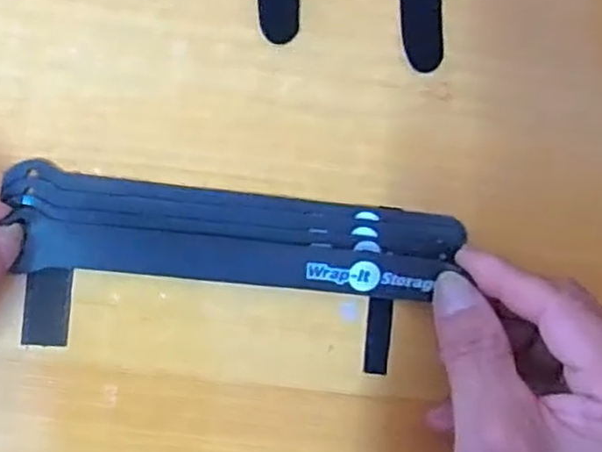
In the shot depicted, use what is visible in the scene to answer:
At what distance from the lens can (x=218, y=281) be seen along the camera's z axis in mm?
292

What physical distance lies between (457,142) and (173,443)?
18.3cm

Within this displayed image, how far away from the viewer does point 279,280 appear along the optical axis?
0.968 ft

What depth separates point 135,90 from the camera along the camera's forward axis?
283 mm

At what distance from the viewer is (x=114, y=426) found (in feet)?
0.919

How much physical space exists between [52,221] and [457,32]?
203mm

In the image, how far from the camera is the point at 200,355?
0.290 metres

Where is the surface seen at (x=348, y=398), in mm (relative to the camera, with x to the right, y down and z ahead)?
(16, 72, 306)

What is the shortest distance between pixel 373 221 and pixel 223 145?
0.073 meters

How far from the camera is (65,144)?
0.898 feet

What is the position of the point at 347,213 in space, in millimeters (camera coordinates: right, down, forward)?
(17, -6, 307)

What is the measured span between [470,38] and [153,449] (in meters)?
0.231

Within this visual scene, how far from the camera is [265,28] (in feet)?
0.973

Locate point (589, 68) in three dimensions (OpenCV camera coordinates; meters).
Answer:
(0.127, -0.074, 0.341)

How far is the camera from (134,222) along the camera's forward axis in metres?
0.283

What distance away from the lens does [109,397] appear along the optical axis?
278 mm

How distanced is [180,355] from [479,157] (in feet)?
0.525
